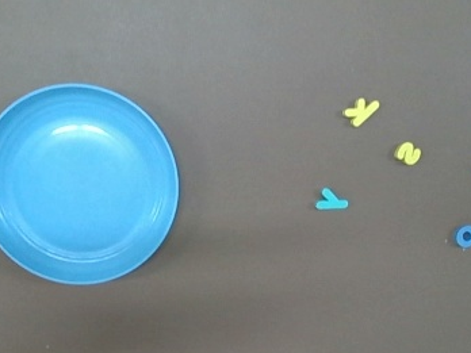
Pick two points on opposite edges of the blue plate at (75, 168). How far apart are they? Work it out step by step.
Physical size ≈ 19.6 cm
Edge pixels: (77, 84), (77, 283)
Apparent size = 283 − 84 = 199 px
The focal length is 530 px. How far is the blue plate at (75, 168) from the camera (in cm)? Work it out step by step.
Distance = focal length × physical size / apparent size = 530 × 19.6 / 199 = 52.2 cm
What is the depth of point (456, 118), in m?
0.553
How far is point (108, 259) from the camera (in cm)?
54.3
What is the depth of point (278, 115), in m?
0.537
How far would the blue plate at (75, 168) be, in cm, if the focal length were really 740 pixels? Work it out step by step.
Distance = focal length × physical size / apparent size = 740 × 19.6 / 199 = 72.9 cm
